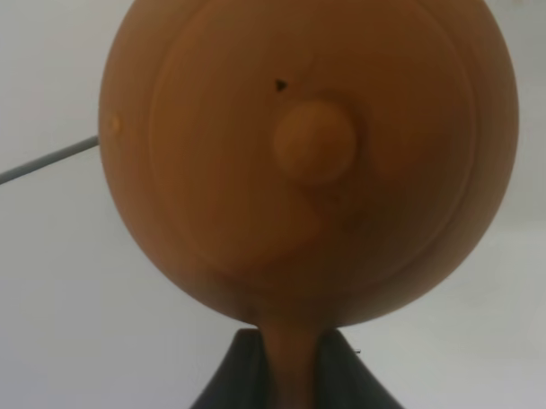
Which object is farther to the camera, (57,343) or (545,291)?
(57,343)

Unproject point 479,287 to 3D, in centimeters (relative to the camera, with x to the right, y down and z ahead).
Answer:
(9.0, 3.6, 23.8)

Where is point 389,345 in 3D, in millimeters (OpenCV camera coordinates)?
(59, 72, 279)

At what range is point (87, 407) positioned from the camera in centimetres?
34.2

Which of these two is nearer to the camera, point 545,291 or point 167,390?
point 545,291

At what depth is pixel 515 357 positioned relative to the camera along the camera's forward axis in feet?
0.819

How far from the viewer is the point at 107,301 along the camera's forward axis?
0.310 meters

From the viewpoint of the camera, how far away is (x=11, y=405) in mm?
356

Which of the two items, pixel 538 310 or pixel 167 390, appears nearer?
pixel 538 310

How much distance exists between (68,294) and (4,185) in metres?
0.070

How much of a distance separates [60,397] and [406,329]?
0.723 feet

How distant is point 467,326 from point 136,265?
17.1 centimetres

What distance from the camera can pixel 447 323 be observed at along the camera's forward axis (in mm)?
252

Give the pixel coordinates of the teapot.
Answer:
(310,143)

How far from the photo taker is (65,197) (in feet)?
0.944

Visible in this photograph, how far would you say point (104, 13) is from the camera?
24.4cm

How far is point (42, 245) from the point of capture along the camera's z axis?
302 millimetres

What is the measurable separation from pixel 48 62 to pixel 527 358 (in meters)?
0.257
